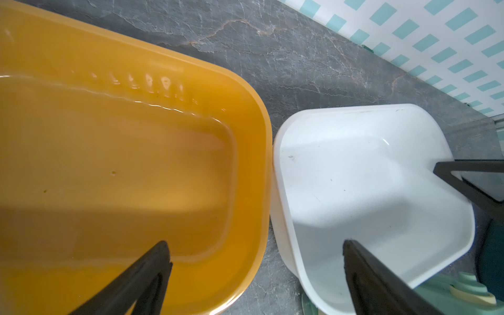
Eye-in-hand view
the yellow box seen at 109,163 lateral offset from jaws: left 12.7 cm
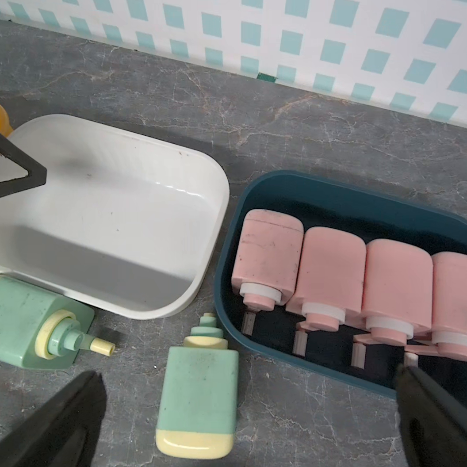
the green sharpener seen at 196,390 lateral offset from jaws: left 3.7 cm
